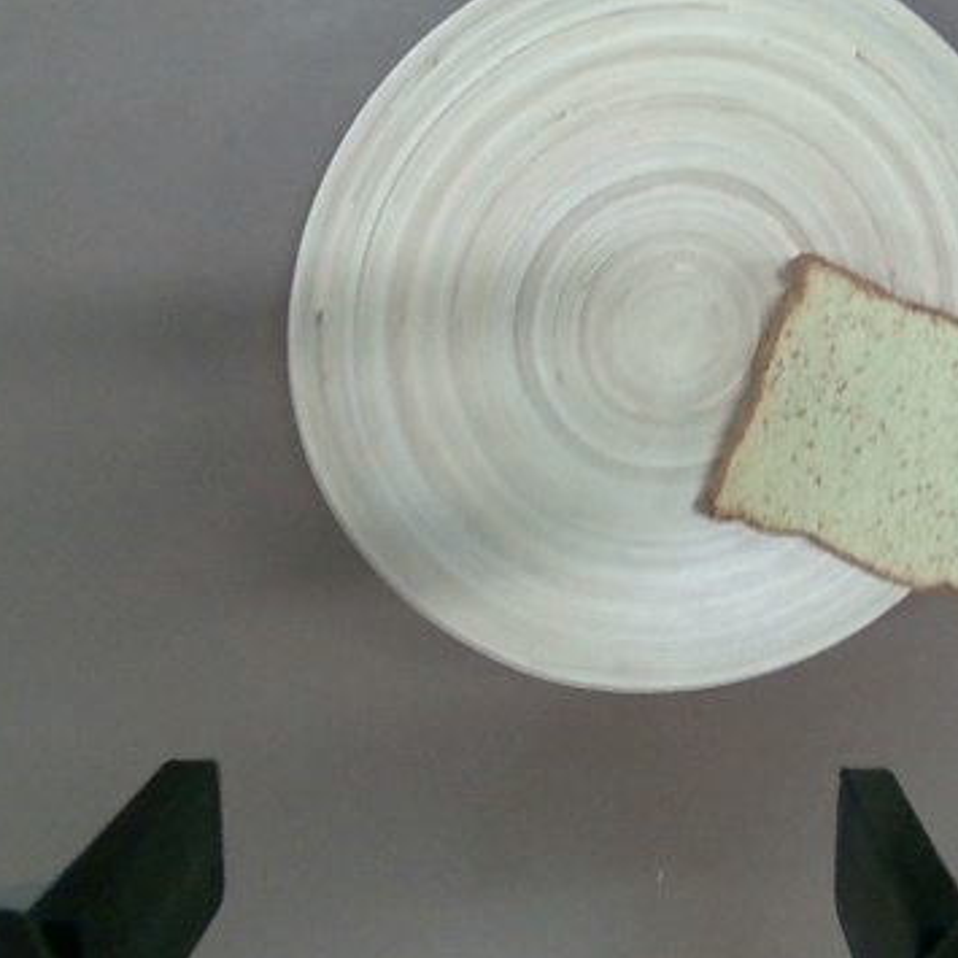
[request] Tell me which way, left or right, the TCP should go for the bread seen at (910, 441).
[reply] Right, that's it.
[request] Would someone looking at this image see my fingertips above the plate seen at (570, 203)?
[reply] No.
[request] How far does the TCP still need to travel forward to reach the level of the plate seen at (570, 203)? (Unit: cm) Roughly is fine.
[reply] 26 cm in the pointing direction.
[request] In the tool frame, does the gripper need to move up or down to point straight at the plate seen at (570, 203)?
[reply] Move the gripper up.
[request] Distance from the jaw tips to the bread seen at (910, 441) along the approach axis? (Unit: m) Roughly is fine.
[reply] Around 0.26 m to go.
